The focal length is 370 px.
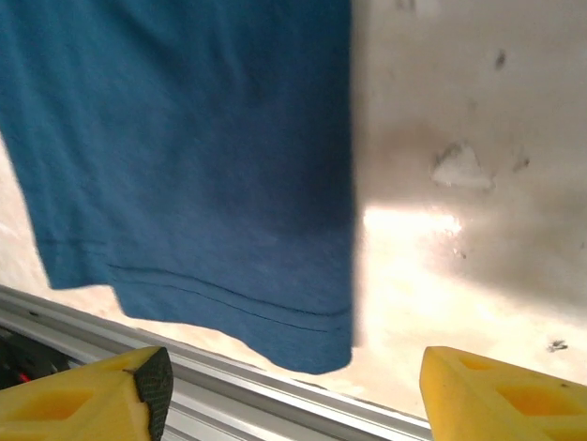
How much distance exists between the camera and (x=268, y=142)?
0.399ft

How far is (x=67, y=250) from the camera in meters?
0.20

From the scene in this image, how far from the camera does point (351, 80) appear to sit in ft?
0.34

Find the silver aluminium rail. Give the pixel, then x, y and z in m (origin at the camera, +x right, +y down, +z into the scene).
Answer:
(274,395), at (-0.009, 0.085, 0.178)

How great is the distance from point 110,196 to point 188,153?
2.17 inches

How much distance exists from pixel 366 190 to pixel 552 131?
0.05 metres

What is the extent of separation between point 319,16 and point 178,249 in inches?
4.14

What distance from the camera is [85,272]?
20.6 cm

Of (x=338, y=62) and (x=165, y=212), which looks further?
(x=165, y=212)

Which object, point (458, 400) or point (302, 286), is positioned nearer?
point (458, 400)

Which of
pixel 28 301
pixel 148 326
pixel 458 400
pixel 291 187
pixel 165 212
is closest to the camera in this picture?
pixel 458 400

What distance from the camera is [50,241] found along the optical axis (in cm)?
20.8

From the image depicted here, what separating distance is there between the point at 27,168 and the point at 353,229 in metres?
0.18

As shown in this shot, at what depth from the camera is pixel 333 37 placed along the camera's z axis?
0.10 m

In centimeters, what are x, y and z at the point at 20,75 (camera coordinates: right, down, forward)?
(-12.6, -6.7, 16.9)

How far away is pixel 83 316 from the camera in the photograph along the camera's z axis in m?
0.25

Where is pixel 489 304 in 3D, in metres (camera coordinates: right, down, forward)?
(0.059, 0.025, 0.111)

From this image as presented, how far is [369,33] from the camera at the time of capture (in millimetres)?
98
